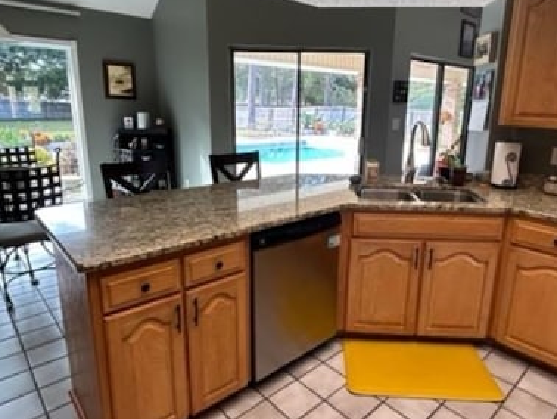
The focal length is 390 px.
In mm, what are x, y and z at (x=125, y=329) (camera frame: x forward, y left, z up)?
(1516, 557, -441)

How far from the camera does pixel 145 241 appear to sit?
1563 mm

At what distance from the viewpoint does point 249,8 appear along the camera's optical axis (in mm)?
4304

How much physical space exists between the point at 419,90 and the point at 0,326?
5202 mm

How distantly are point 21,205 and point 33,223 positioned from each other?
0.18 m

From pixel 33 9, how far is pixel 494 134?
195 inches

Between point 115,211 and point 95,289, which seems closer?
point 95,289

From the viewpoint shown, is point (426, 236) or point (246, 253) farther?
point (426, 236)

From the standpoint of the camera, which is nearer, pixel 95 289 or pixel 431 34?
pixel 95 289

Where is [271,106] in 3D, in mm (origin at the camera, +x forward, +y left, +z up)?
(4772, 59, 1269)

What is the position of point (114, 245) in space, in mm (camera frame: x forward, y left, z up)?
(1516, 605, -130)

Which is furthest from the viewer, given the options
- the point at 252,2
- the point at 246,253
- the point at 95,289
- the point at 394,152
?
the point at 394,152

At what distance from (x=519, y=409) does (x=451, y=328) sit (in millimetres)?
527

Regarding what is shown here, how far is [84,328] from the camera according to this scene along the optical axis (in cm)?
155

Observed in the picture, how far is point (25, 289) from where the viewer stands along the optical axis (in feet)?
10.7

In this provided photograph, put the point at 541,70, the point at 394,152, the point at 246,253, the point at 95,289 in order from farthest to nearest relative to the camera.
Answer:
the point at 394,152
the point at 541,70
the point at 246,253
the point at 95,289

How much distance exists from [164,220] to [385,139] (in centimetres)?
380

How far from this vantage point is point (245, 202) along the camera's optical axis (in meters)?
2.17

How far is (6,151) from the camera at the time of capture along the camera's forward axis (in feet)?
13.0

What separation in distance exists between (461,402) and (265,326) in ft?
3.46

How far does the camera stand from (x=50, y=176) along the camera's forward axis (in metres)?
3.15

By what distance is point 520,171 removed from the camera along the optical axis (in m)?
2.58

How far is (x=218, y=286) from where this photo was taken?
1746mm
